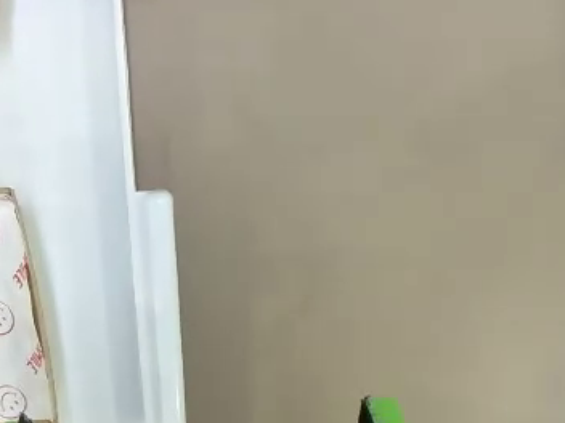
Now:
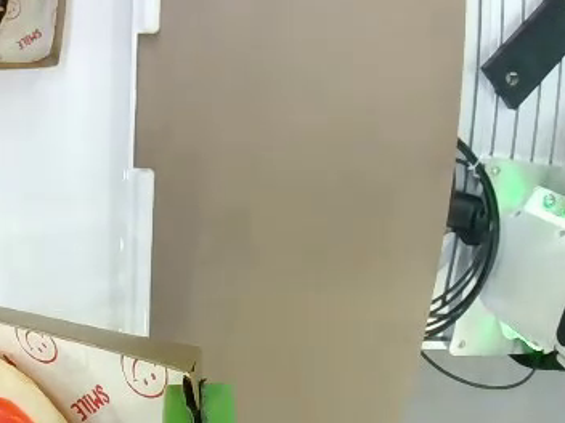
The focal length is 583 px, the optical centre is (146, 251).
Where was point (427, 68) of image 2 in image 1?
[552, 2]
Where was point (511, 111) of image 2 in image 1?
out of view
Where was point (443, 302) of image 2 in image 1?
out of view
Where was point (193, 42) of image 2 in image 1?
out of view
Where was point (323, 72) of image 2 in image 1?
[417, 13]
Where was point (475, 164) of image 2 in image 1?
out of view
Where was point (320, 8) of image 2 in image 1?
out of view
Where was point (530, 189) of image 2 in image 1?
out of view
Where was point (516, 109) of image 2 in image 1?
out of view
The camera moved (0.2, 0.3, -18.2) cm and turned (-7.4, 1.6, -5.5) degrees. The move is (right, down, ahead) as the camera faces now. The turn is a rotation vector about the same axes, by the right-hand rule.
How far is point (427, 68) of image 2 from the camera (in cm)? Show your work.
Same point in image 1: (552, 2)
Lens distortion: too large to triangulate
Estimated depth ≈ 40.6 cm
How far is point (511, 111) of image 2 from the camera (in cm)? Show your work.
Same point in image 1: out of view, so can't triangulate
Estimated depth ≈ 54.4 cm
